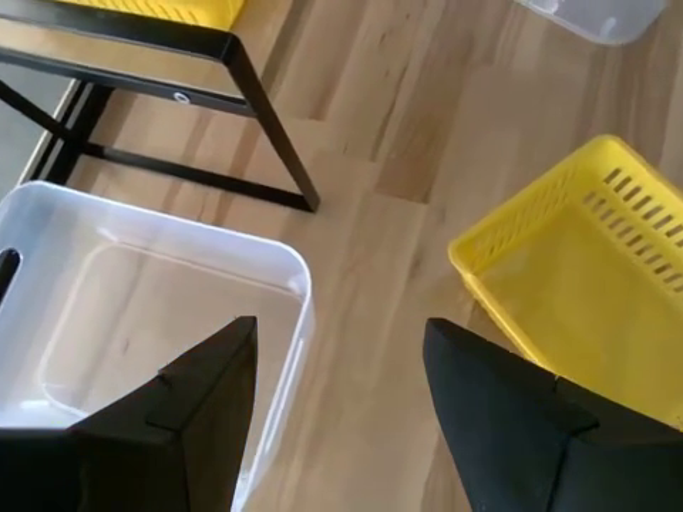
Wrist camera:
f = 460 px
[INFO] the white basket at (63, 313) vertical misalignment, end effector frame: 0.096 metres down
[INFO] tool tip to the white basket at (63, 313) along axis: 0.206 metres
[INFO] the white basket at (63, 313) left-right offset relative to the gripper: 0.191 metres left
